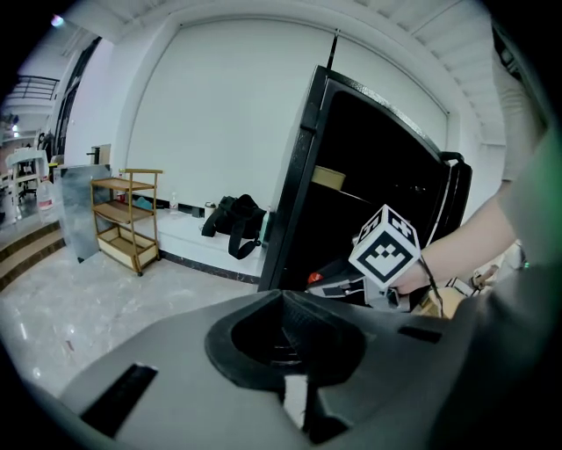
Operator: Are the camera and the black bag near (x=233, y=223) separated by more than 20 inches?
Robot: Yes.
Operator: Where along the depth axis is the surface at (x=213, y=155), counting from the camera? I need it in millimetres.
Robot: 948 millimetres.
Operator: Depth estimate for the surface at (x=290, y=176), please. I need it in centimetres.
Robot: 18.4 centimetres.
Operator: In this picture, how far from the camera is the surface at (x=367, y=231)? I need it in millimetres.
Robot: 164 millimetres.
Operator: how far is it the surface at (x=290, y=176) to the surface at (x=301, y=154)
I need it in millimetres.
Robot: 35 millimetres.
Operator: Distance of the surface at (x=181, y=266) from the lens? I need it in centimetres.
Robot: 103.1 centimetres.
